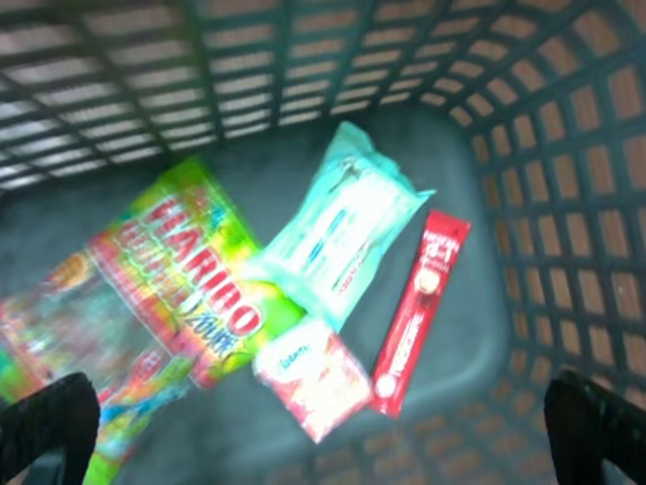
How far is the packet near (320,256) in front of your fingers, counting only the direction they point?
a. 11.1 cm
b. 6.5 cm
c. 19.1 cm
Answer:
c
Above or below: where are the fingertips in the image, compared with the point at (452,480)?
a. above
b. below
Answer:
a
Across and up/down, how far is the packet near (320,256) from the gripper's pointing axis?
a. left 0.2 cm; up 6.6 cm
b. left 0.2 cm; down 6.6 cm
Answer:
b
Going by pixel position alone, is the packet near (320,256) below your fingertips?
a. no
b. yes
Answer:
a
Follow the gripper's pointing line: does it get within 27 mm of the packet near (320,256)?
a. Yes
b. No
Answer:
b
